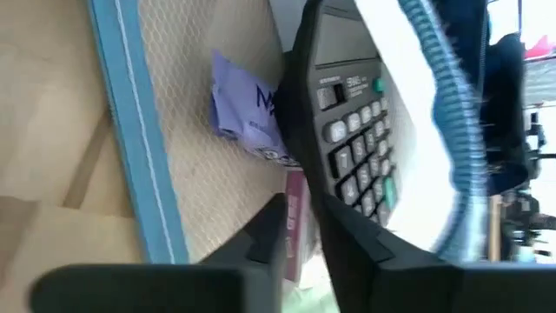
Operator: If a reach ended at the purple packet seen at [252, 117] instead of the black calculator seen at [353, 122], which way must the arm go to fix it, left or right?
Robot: right
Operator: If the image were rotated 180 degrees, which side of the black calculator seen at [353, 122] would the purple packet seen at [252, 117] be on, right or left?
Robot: right
